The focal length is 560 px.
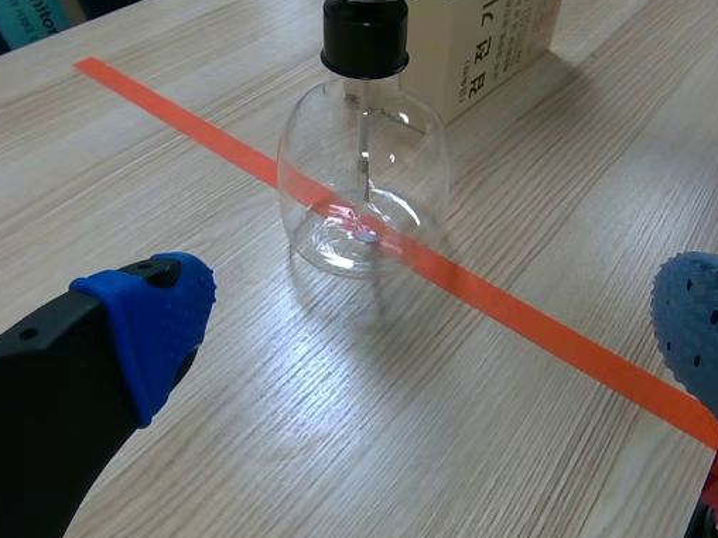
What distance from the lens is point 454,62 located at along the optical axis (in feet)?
1.21

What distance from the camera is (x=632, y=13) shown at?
52.5cm

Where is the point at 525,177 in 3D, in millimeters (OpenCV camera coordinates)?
(113, -63, 371)

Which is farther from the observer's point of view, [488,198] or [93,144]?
[93,144]

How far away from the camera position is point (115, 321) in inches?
3.37

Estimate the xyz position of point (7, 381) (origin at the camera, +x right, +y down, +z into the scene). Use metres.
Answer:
(-0.041, 0.013, 0.068)

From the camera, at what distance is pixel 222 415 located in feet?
0.87

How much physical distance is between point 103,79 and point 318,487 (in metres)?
0.38

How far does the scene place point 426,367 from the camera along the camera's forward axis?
0.913 feet

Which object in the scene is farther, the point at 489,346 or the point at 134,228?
the point at 134,228

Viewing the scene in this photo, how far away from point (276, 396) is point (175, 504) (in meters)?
0.06

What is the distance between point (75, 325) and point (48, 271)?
283mm

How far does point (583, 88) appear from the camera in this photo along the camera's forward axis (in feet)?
1.45

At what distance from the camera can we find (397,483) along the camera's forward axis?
24.2cm

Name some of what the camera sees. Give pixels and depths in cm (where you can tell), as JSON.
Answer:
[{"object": "cardboard box", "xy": [510, 3], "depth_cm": 38.2}, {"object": "clear glass flask", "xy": [359, 181]}]

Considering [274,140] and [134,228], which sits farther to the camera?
[274,140]

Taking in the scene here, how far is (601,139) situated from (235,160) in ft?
0.87

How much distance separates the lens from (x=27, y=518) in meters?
0.07
